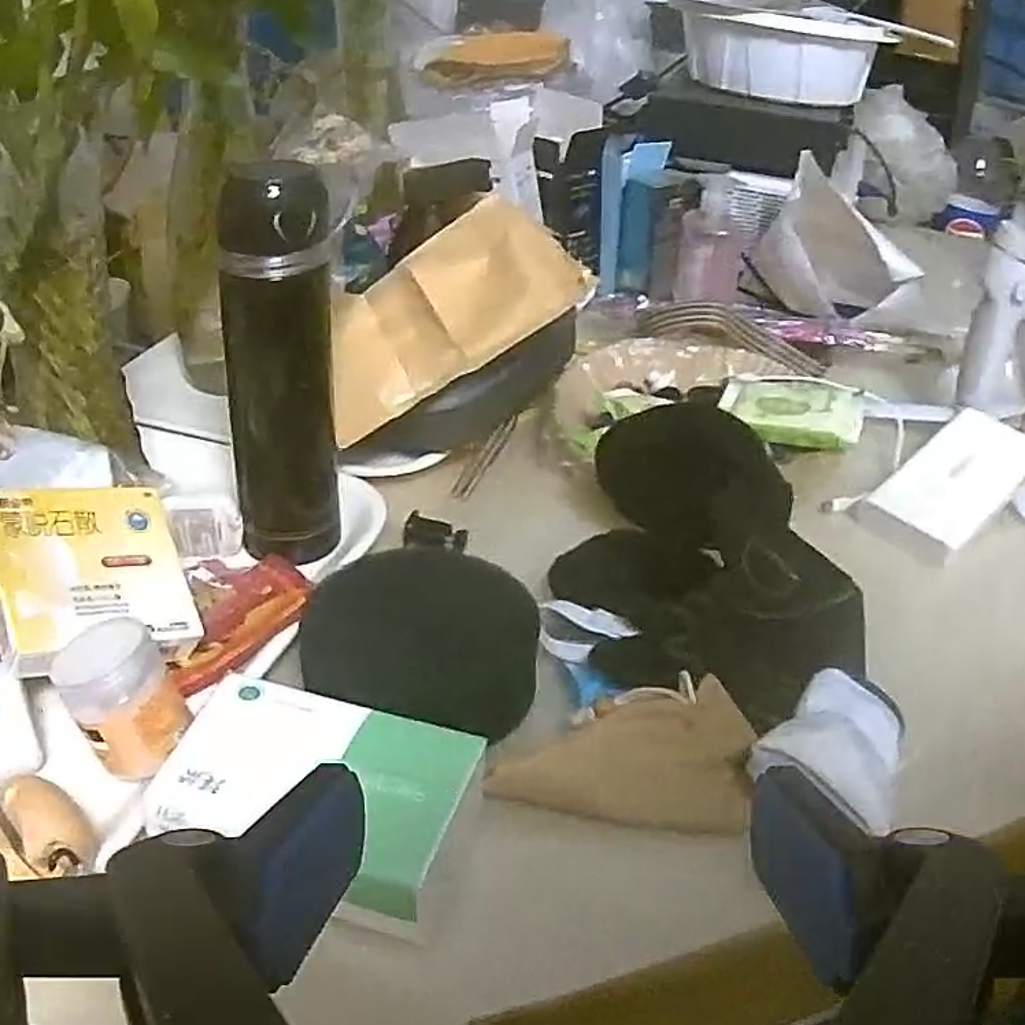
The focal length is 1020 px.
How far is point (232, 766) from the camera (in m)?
0.42
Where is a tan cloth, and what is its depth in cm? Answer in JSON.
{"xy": [654, 757], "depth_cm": 47.8}
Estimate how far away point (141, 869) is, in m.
0.09
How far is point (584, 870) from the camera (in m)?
0.46
